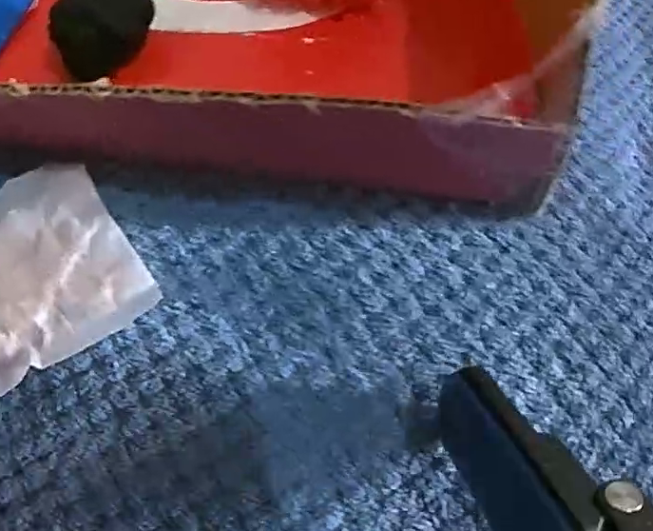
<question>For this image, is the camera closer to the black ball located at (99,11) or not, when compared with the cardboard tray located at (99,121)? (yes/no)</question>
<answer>No.</answer>
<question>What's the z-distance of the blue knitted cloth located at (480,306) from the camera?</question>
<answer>Around 14 centimetres.</answer>
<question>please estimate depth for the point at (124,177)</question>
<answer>15 centimetres.</answer>
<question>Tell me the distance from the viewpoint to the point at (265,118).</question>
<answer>The point at (265,118) sits about 12 centimetres away.</answer>
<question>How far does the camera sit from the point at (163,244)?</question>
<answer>Roughly 14 centimetres.</answer>
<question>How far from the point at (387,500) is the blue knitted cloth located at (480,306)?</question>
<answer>It comes to 5 centimetres.</answer>
